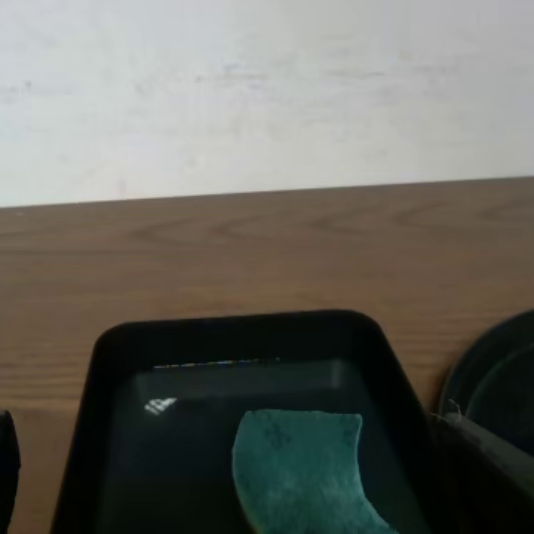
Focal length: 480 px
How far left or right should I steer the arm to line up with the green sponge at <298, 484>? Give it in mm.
Close to 38 mm to the right.
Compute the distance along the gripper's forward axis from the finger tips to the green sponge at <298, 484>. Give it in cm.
9.6 cm forward.
